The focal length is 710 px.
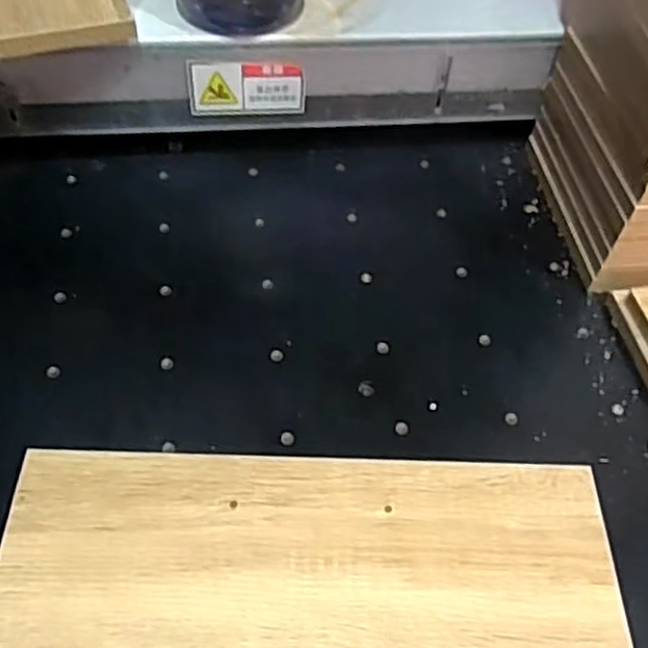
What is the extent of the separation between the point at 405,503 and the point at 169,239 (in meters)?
0.33

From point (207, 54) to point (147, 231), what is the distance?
0.15 m

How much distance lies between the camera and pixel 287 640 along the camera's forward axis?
1.233 feet

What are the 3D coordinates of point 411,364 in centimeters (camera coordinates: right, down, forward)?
(6.8, 3.5, 55.0)

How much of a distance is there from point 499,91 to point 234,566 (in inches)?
19.77

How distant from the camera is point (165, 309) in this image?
57.6cm

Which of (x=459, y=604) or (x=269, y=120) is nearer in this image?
(x=459, y=604)

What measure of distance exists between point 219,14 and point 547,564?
507mm

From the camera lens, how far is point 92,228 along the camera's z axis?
640 millimetres

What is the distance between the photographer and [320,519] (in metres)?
0.42

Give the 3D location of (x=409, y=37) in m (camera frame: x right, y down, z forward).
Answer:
(0.074, -0.242, 0.661)

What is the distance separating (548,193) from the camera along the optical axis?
2.236 ft

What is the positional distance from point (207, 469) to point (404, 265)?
0.862ft

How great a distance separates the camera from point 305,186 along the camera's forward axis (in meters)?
0.68

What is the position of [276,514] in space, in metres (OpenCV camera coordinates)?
(-0.029, 0.119, 0.425)

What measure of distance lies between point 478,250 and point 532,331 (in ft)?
0.31

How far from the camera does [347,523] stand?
1.388 feet

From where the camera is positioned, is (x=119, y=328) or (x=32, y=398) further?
(x=119, y=328)

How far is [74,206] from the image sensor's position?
656 millimetres

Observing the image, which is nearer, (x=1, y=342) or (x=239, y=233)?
(x=1, y=342)

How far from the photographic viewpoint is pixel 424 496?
43.9cm

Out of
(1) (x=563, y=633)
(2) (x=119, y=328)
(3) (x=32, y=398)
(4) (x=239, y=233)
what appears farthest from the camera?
(4) (x=239, y=233)

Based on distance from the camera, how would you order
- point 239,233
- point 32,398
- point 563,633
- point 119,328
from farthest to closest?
point 239,233, point 119,328, point 32,398, point 563,633
